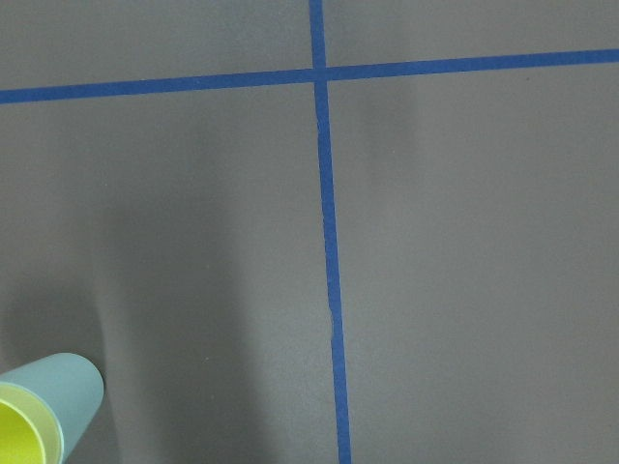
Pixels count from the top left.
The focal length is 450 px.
* **point (22, 388) camera depth (millimetres):** 266
* **point (600, 248) range from camera (millimetres):** 355
* **true distance point (94, 342) to point (493, 439) (millimetres):** 330
* **point (94, 342) distance from viewpoint (millimetres):** 351
* **Distance (point (326, 302), point (22, 388)) (millimetres):** 208
